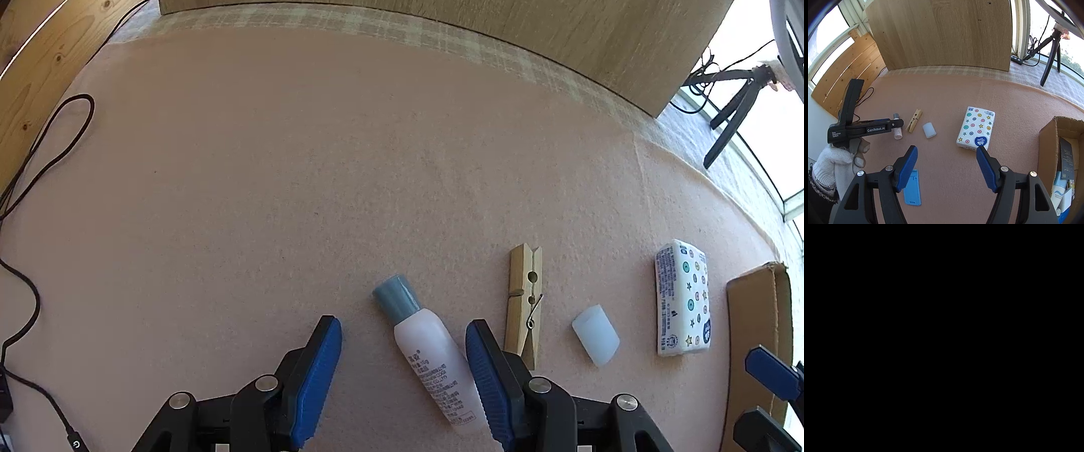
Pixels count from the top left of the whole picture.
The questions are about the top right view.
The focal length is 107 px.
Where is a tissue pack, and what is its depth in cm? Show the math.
Pixel: (976, 127)
Opposite edges: (961, 125), (991, 132)
Size in pixels = sqrt((991 - 961)**2 + (132 - 125)**2) = 31 px
Physical size ~ 5.4 cm
Distance = focal length * physical size / size in pixels = 107 * 5.4 / 31 = 18.6 cm
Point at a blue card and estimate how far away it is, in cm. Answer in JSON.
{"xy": [912, 189], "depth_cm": 16.9}
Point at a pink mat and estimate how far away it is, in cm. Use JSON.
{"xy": [980, 90], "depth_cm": 24.5}
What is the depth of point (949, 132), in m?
0.214
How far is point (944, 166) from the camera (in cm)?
18.4
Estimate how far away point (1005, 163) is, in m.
0.156
